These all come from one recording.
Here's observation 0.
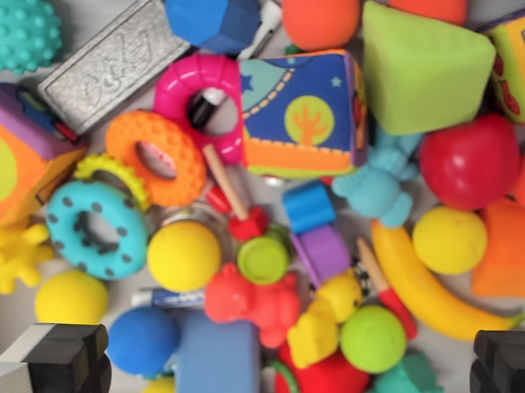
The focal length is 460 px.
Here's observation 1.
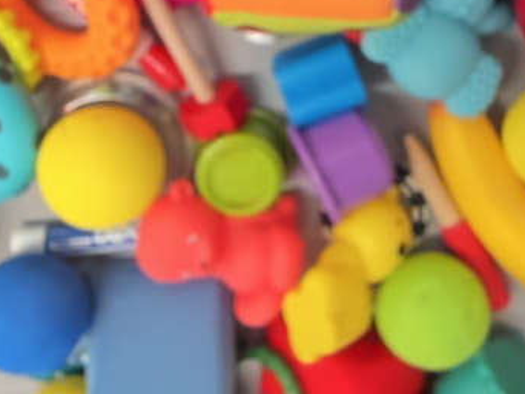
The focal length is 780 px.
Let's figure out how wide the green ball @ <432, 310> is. About 60 mm, judging by the image.
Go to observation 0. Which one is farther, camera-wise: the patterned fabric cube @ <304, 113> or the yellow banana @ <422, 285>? The yellow banana is farther.
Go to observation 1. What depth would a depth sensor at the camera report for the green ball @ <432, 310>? 406 mm, roughly.
